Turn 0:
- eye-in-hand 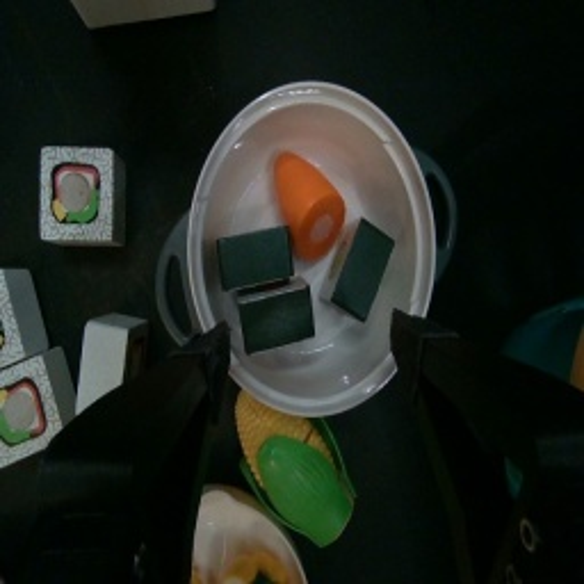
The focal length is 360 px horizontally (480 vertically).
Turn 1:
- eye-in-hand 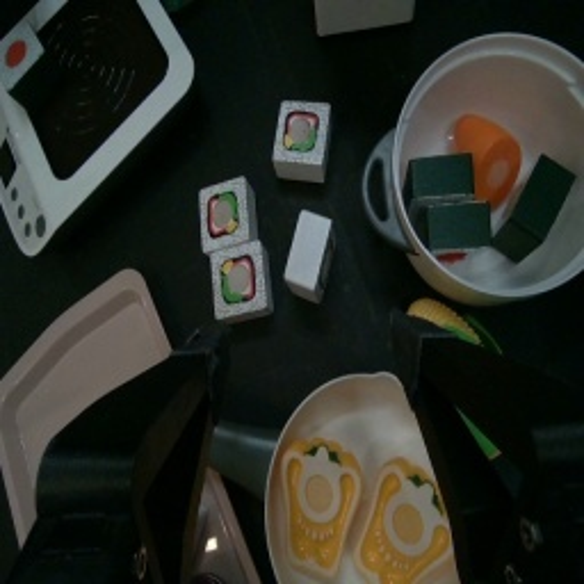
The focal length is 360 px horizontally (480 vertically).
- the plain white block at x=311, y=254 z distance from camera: 22.1 centimetres
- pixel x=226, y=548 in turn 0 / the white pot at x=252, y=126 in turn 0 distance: 17.9 centimetres
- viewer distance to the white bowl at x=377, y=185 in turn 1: 21.3 centimetres
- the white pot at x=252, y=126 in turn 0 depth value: 16.6 centimetres
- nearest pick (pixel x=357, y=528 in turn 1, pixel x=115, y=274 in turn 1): Pixel x=357, y=528 in turn 1
